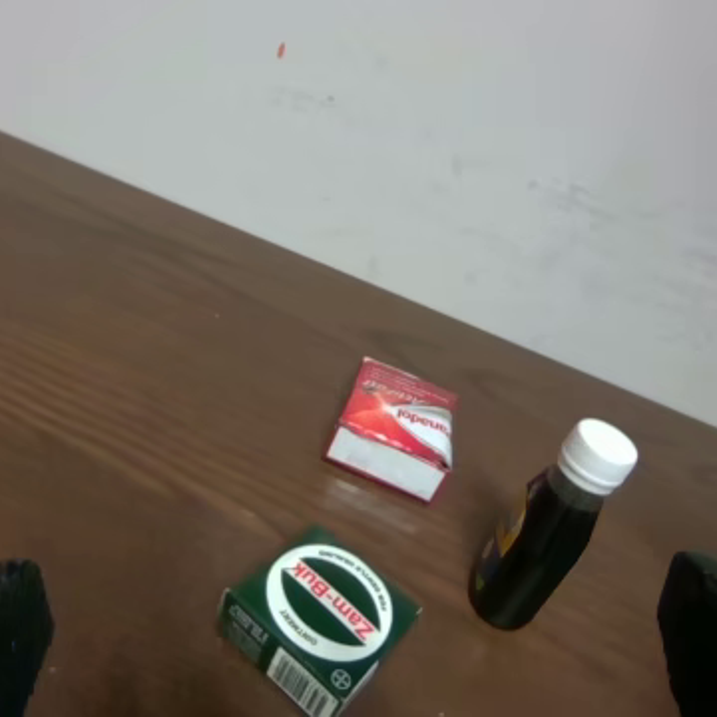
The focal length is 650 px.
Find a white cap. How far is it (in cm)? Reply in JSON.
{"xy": [598, 449], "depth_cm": 27.7}
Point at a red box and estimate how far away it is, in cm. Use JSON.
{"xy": [389, 445], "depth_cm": 36.6}
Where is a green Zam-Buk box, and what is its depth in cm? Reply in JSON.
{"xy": [315, 616], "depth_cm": 25.8}
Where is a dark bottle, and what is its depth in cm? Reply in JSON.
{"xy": [536, 546], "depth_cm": 29.7}
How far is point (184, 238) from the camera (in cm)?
56.7
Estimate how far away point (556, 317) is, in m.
0.585
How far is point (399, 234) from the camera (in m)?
0.582
